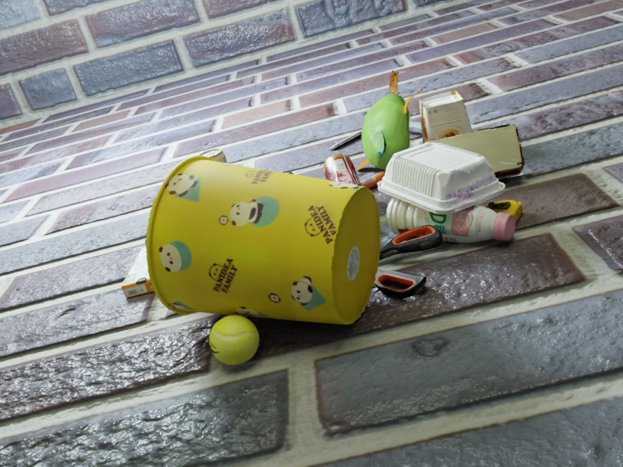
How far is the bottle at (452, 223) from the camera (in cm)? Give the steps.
Opposite edges: (385, 217), (515, 227)
Actual span: about 20.0 cm
Apparent span = sqrt((515 - 385)^2 + (227 - 217)^2) = 130 px
Focal length: about 700 px
Distance from the camera = focal length * actual span / apparent span = 700 * 20.0 / 130 = 107.7 cm
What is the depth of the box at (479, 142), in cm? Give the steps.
Opposite edges: (431, 141), (514, 125)
Actual span: about 14.7 cm
Apparent span = sqrt((514 - 431)^2 + (141 - 125)^2) = 85 px
Distance from the camera = focal length * actual span / apparent span = 700 * 14.7 / 85 = 121.1 cm
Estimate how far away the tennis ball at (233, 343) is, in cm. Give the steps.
Opposite edges: (208, 340), (259, 340)
Actual span: about 6.7 cm
Apparent span = 259 - 208 = 51 px
Distance from the camera = focal length * actual span / apparent span = 700 * 6.7 / 51 = 92.0 cm
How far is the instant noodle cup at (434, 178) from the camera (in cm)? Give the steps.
Opposite edges: (389, 159), (502, 191)
Actual span: about 18.3 cm
Apparent span = sqrt((502 - 389)^2 + (191 - 159)^2) = 117 px
Distance from the camera = focal length * actual span / apparent span = 700 * 18.3 / 117 = 109.5 cm
